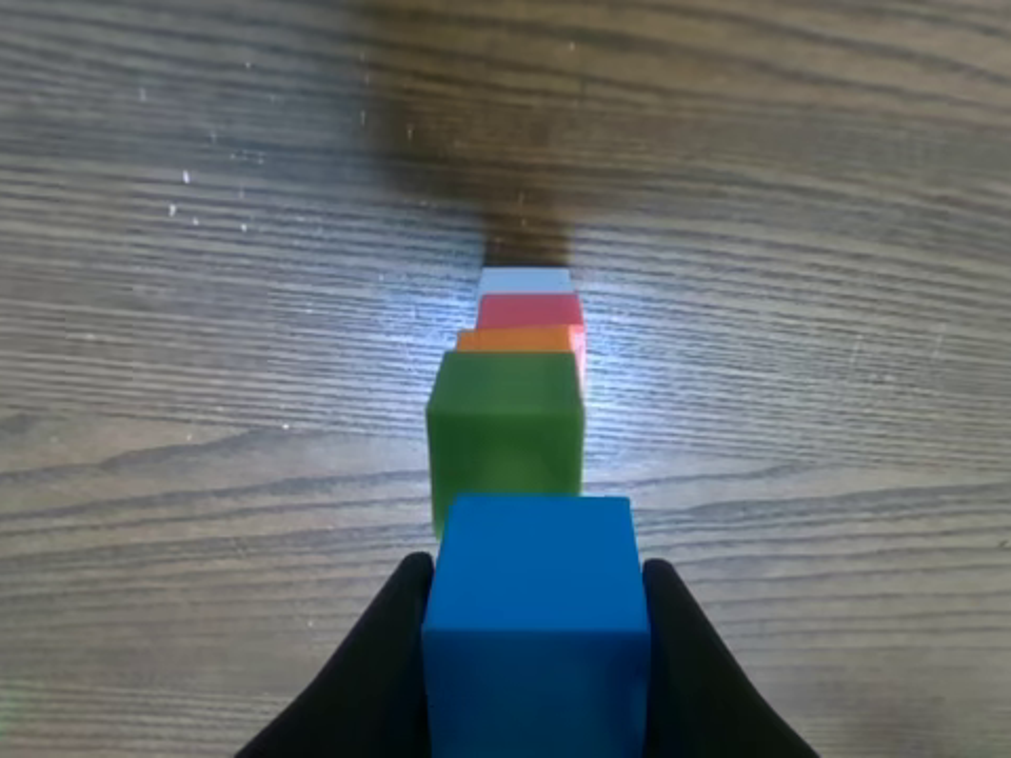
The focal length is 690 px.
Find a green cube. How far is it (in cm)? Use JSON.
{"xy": [506, 401], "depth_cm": 11.4}
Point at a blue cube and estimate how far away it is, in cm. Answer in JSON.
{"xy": [533, 634], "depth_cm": 7.4}
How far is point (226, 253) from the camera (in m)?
0.205
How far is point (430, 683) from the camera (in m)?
0.076
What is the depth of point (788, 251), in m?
0.207
